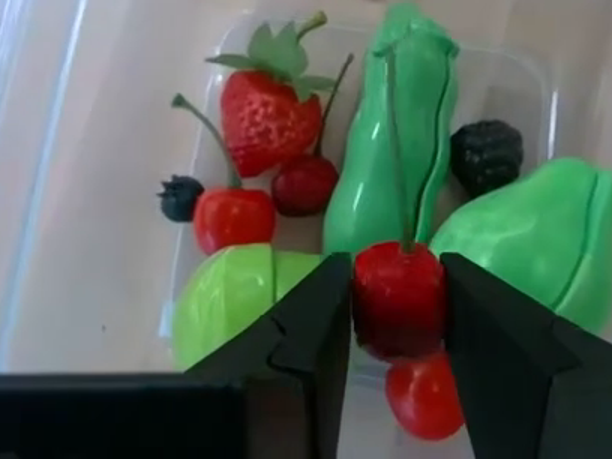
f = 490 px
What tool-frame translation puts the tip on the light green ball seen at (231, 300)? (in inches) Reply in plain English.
1.7 in to the left, 0.6 in down and 0.5 in forward from the fingertips.
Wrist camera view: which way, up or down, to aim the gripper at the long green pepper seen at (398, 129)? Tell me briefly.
Up, as the camera sees it.
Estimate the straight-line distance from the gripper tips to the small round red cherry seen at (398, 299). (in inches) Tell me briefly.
Approximately 0.8 in.
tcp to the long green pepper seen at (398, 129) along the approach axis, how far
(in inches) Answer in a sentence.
It's 1.7 in.
